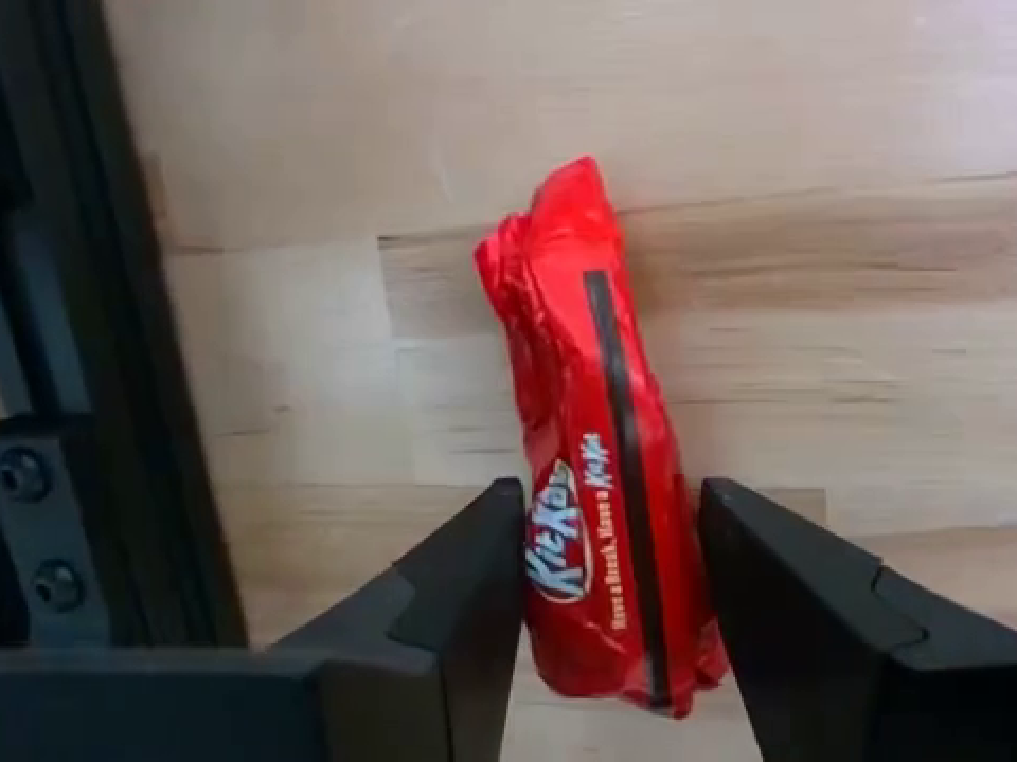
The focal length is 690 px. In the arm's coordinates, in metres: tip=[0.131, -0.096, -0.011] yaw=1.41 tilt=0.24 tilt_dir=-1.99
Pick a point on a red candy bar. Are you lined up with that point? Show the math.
Red candy bar: pixel (596, 454)
Where the gripper would land: (618, 506)
Error right in the picture: about 0.000 m
Error up in the picture: about 0.017 m
Picture right, in the arm's axes = (cos(yaw), sin(yaw)) = (cos(1.41), sin(1.41)) = (0.160, 0.987)
Picture up, in the arm's axes = (-sin(yaw), cos(yaw)) = (-0.987, 0.160)
Move = error right * picture right + error up * picture up = 0.000 * (0.160, 0.987) + 0.017 * (-0.987, 0.160) = (-0.017, 0.003) m
New position = tip + move = (0.131, -0.096) + (-0.017, 0.003) = (0.114, -0.093) m
Length of the move = sqrt((-0.017)^2 + 0.003^2) = 0.017 m
Lined up (within 0.02 m)? 0.017 < 0.02, so yes
